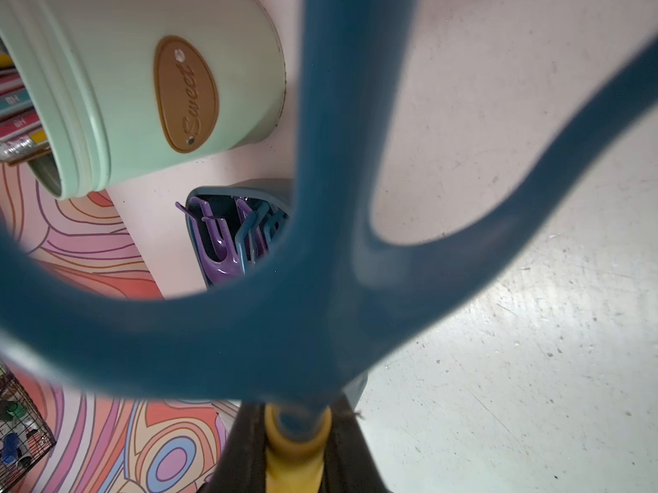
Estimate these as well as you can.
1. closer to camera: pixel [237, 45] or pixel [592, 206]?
Pixel [592, 206], by the look of it.
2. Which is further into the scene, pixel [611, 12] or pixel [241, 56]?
Pixel [241, 56] is farther.
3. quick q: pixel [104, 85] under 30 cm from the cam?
Yes.
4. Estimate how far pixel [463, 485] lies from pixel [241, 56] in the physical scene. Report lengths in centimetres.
~39.9 cm
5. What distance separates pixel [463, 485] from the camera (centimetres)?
Somewhere near 29.4 cm.
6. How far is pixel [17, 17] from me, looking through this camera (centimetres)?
Somewhere near 10.0 cm.
